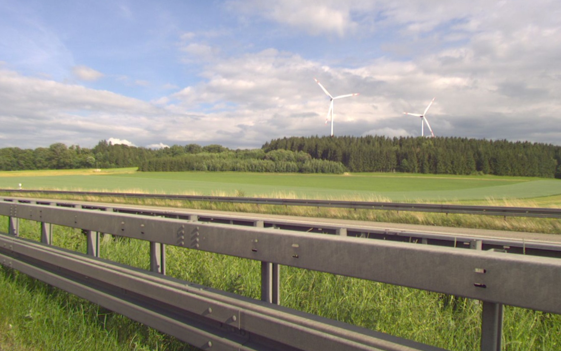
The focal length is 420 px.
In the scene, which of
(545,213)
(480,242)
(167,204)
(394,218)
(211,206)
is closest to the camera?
(480,242)

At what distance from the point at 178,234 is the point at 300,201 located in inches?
325

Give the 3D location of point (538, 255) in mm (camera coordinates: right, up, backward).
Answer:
(5544, -1660, -9042)

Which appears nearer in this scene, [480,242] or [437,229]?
[480,242]

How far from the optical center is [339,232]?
13359mm

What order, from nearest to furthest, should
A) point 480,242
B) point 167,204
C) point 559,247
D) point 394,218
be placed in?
point 559,247 → point 480,242 → point 394,218 → point 167,204

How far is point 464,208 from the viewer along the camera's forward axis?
15.1 metres

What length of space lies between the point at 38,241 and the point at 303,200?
1449cm

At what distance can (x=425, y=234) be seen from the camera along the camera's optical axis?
1262cm

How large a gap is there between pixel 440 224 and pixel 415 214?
1104mm

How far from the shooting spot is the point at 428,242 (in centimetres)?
1096

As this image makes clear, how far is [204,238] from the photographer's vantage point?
40.4 feet

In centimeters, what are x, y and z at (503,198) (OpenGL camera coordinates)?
(800, -80, -1512)

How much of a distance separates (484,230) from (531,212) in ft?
5.18

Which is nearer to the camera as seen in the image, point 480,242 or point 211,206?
point 480,242

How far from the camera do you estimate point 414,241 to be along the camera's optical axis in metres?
11.2

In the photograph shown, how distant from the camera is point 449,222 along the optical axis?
50.0 ft

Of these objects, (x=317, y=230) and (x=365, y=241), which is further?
(x=317, y=230)

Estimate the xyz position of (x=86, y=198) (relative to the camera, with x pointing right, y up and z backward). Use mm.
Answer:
(-16700, -1886, -36907)

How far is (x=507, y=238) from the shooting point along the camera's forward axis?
38.1 ft

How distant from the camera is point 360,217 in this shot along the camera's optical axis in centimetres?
1781

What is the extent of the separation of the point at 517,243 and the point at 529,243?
32 cm

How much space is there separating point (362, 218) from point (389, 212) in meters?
1.12
